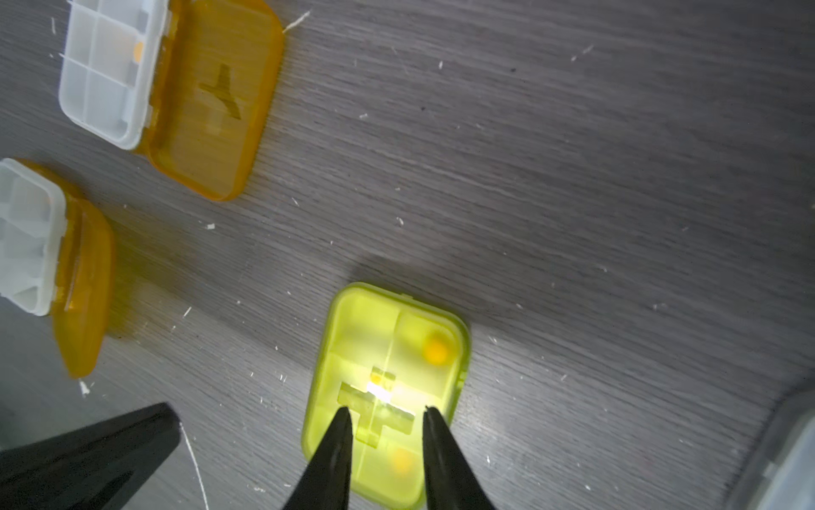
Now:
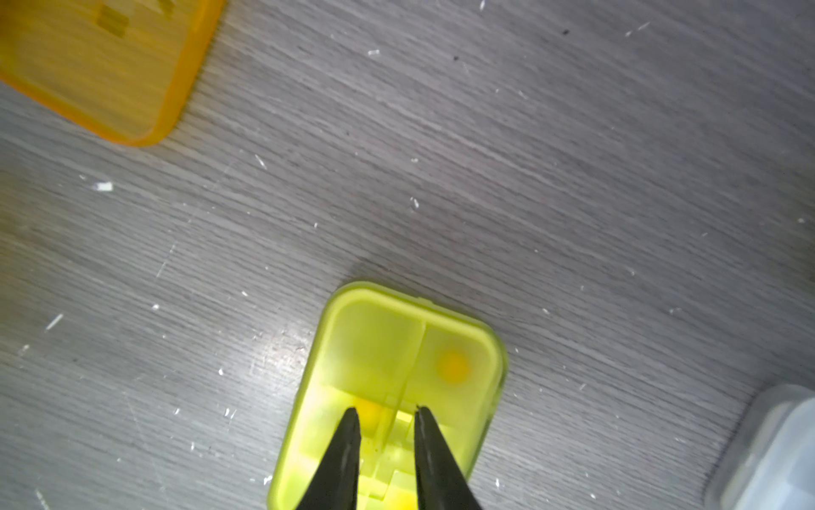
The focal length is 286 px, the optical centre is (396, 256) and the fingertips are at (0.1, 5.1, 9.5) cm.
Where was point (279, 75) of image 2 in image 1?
[304, 143]
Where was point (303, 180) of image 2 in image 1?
[322, 211]
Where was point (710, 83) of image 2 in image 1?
[668, 85]
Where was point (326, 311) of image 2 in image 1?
[333, 304]
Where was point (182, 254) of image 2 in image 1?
[252, 267]
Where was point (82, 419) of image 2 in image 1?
[201, 375]
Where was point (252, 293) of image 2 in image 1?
[293, 292]
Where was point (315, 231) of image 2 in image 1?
[331, 247]
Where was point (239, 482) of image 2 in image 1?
[290, 430]
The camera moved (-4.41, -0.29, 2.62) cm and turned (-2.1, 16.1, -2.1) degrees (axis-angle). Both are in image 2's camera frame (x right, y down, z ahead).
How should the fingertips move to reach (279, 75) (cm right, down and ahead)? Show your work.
Same point in image 1: (304, 143)
Lens distortion: small
Without the rotation = (304, 143) rotated by (2.1, -16.1, 2.1) degrees = (206, 107)
Shift in x = 206 - 279 = -73 px
Pixels from centre = 206 - 396 = -190 px
Depth = (focal length * move right - pixels from centre * move ahead) / shift = (286 * (-4.41) - (-190) * 2.62) / (-73) = (-1261.26 - (-497.8)) / (-73) = -763.46 / (-73) = 10.5 cm
Right of the camera ~ -4.3 cm
Down from the camera ~ -6.2 cm
Offset = (right, down, depth) - fingertips = (-4.3, -6.2, 10.5) - (0.1, 5.1, 9.5) = (-4.4, -11.3, 1.0) cm
Between the fingers? no
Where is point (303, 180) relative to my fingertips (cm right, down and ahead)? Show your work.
Same point in image 1: (322, 211)
Lens distortion: small
Without the rotation = (322, 211) rotated by (2.1, -16.1, 2.1) degrees = (228, 189)
Shift in x = 228 - 303 = -75 px
Pixels from centre = 228 - 396 = -168 px
Depth = (focal length * move right - pixels from centre * move ahead) / shift = (286 * (-4.41) - (-168) * 2.62) / (-75) = (-1261.26 - (-440.16)) / (-75) = -821.1 / (-75) = 10.9 cm
Right of the camera ~ -3.5 cm
Down from the camera ~ -2.7 cm
Offset = (right, down, depth) - fingertips = (-3.5, -2.7, 10.9) - (0.1, 5.1, 9.5) = (-3.6, -7.8, 1.4) cm
Between the fingers? no
